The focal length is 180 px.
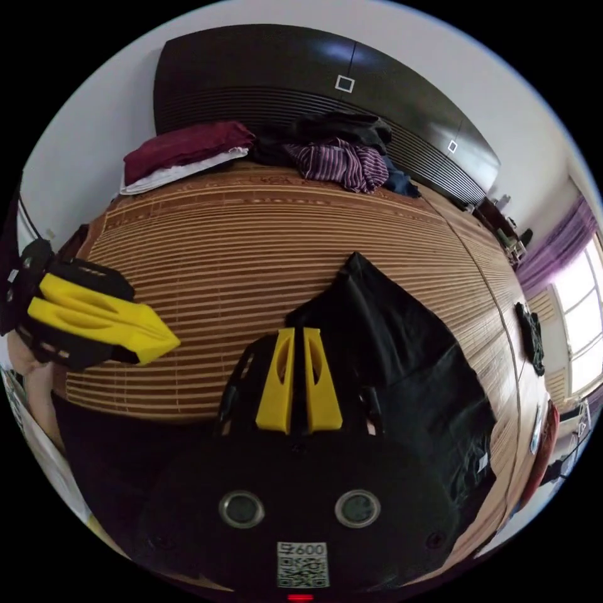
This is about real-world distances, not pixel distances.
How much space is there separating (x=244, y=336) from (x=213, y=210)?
0.859 feet

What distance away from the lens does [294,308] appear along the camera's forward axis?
9.35 inches

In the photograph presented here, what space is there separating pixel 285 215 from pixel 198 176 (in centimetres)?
28.1

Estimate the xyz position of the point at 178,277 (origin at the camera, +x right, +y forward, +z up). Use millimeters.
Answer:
(-172, 219, 45)

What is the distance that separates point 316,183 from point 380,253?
272 millimetres

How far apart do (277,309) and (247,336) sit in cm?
5.4

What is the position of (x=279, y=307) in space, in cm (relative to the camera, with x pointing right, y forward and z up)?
(-2.6, 23.3, 0.1)

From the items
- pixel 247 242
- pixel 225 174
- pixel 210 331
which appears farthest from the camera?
pixel 225 174

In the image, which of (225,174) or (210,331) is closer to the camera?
(210,331)

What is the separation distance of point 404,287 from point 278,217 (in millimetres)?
278

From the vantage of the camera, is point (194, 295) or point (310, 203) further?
point (310, 203)

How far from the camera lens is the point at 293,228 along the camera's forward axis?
308 mm

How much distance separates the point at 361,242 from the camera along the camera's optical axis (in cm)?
33.5

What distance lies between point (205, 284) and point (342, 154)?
51.0 centimetres

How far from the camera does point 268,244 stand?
10.99 inches

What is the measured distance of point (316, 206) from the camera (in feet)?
1.177

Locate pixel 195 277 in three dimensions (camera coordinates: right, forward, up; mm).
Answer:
(-146, 225, 44)

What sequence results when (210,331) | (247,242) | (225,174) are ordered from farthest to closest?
(225,174) > (247,242) > (210,331)

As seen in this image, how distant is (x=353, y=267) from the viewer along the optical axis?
28.9cm

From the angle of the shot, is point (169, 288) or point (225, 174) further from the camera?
point (225, 174)

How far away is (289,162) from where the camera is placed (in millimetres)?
434

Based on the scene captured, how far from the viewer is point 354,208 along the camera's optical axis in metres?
0.394

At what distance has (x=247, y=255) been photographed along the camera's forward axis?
26.0 centimetres
